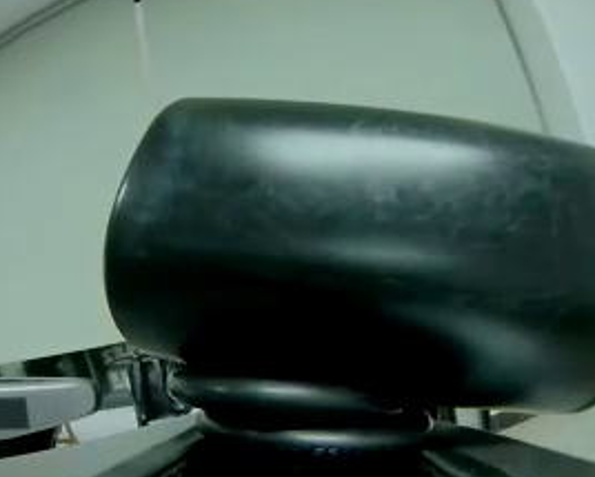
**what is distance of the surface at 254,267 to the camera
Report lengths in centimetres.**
7.5 centimetres.

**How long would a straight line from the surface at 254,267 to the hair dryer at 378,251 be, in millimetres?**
28 millimetres.

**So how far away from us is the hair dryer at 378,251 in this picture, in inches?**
2.9 inches.

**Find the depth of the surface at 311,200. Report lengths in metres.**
0.075 metres.

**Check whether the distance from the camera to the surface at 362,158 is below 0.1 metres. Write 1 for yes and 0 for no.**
1

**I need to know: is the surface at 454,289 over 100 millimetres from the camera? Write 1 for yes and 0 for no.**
0

